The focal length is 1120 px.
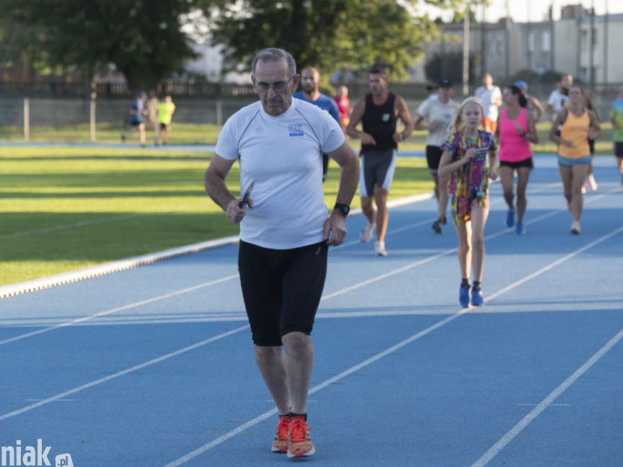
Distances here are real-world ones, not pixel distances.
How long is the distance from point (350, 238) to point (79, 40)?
42314mm

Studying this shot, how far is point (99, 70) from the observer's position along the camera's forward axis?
5710 centimetres

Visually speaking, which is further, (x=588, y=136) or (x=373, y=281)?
(x=588, y=136)

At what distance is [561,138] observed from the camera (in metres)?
15.3

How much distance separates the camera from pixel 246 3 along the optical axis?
55.2 metres

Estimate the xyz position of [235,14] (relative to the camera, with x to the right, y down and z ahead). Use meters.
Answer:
(-3.81, -10.95, 55.78)

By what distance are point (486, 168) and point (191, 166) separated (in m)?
21.8

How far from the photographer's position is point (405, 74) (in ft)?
199

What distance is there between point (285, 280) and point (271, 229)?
10.8 inches

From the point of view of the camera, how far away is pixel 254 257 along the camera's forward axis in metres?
5.60

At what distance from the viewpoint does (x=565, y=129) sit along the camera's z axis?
15.3 m

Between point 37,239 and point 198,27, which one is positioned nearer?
point 37,239

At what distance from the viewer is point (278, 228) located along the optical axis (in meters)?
5.52

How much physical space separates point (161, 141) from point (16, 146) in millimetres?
6775

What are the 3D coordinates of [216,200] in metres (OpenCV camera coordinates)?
(-0.48, -0.16, 5.60)

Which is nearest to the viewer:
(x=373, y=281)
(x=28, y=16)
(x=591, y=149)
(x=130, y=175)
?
(x=373, y=281)

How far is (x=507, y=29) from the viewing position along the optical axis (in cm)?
7477

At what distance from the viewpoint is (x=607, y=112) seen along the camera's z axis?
64.2m

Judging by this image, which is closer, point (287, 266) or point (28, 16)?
point (287, 266)

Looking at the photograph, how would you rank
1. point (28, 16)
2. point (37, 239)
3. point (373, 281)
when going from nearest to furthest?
point (373, 281)
point (37, 239)
point (28, 16)

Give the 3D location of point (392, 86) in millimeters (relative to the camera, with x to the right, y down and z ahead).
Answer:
(4692, -8533, 64704)

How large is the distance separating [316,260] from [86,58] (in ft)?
170

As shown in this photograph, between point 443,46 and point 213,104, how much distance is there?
82.9 feet
